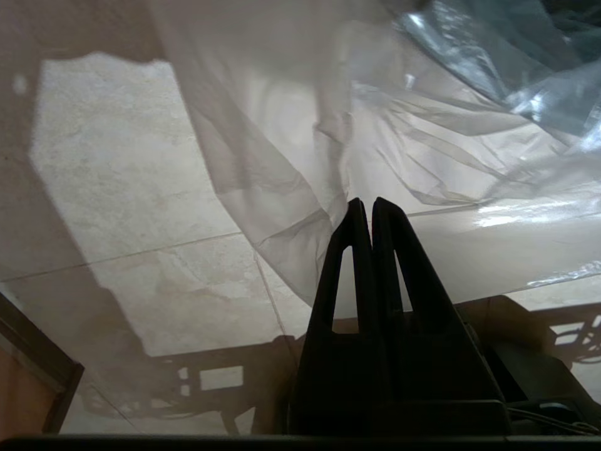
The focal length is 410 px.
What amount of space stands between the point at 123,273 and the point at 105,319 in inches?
3.50

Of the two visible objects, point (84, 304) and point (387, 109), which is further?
point (84, 304)

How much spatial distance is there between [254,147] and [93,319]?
1.108 ft

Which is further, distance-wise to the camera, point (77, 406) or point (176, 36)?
point (77, 406)

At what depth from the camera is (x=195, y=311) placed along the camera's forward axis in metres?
0.561

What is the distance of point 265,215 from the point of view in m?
0.460

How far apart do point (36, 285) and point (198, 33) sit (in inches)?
14.32

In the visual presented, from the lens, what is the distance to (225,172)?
43.0 centimetres

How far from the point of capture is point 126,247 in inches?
19.13

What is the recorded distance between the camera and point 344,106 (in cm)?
36.8

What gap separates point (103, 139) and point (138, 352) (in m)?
0.331

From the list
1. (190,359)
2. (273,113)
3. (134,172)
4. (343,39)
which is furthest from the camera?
(190,359)

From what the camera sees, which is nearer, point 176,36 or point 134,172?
point 176,36

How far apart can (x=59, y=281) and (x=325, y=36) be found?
16.50 inches

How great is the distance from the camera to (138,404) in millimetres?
674

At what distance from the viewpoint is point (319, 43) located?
342mm

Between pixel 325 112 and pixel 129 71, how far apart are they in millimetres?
176

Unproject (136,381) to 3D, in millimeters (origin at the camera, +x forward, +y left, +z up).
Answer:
(641, 252, -241)

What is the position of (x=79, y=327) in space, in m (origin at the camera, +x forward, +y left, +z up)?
(0.559, 0.293, -0.136)

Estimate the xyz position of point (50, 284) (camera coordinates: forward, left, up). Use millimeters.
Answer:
(512, 301, -72)

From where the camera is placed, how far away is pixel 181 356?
2.020 feet

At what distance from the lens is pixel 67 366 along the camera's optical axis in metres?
0.588

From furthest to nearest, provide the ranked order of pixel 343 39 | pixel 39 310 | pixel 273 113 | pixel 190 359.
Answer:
pixel 190 359 > pixel 39 310 > pixel 273 113 > pixel 343 39
